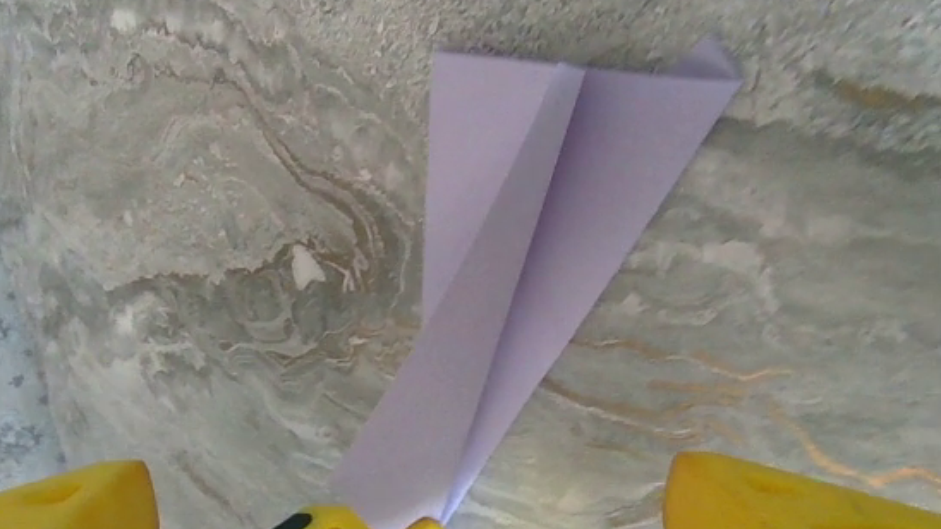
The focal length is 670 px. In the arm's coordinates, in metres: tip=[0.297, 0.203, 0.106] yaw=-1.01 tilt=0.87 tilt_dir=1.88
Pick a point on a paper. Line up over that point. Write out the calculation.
Paper: pixel (557, 158)
Where the gripper would land: (709, 322)
Gap right in the picture ≈ -0.041 m
Gap up in the picture ≈ 0.033 m
Picture right, in the arm's axes = (cos(yaw), sin(yaw)) = (cos(-1.01), sin(-1.01)) = (0.532, -0.847)
Picture up, in the arm's axes = (-sin(yaw), cos(yaw)) = (0.847, 0.532)
Move = gap right × picture right + gap up × picture up = -0.041 × (0.532, -0.847) + 0.033 × (0.847, 0.532) = (0.006, 0.052) m
Goal = tip + move = (0.297, 0.203) + (0.006, 0.052) = (0.303, 0.255) m
Length of the move = √(0.006² + 0.052²) = 0.052 m
Lined up before the move (within 0.02 m)? 0.052 ≥ 0.02, so no
